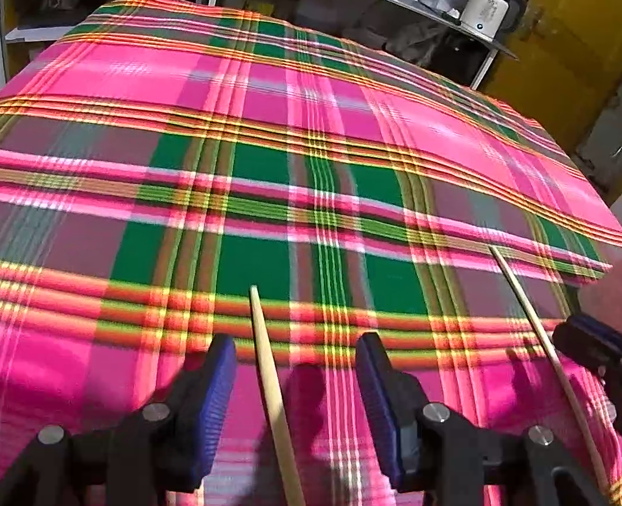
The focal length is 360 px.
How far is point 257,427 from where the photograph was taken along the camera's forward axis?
4.98 inches

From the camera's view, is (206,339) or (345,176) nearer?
(206,339)

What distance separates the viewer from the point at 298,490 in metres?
0.116

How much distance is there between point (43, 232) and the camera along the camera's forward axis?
0.141m

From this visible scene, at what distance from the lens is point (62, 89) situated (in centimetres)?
20.6

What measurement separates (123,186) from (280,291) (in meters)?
0.101

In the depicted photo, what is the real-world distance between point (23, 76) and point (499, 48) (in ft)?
4.568

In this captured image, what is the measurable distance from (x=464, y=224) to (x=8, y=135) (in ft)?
1.049

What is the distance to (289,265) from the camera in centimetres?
17.7

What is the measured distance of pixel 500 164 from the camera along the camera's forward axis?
0.339 metres

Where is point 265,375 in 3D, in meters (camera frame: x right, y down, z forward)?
(-0.018, 0.049, 0.140)

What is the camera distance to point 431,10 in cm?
104.4

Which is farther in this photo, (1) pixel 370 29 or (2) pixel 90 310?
(1) pixel 370 29

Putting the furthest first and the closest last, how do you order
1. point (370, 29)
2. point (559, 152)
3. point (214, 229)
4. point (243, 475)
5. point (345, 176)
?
point (370, 29), point (559, 152), point (345, 176), point (214, 229), point (243, 475)

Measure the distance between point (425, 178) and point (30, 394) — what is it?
0.890ft

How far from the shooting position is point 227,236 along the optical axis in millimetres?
176

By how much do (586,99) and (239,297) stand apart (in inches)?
81.98

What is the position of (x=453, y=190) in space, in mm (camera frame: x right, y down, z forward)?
(111, -48, 263)

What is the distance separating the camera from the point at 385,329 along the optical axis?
173mm

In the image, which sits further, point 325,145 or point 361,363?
point 325,145

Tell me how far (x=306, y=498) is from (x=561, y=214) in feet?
1.253

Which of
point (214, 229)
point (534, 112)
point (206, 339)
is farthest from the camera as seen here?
point (534, 112)

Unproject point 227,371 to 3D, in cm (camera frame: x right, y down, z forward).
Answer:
(-2.6, 3.8, 10.8)
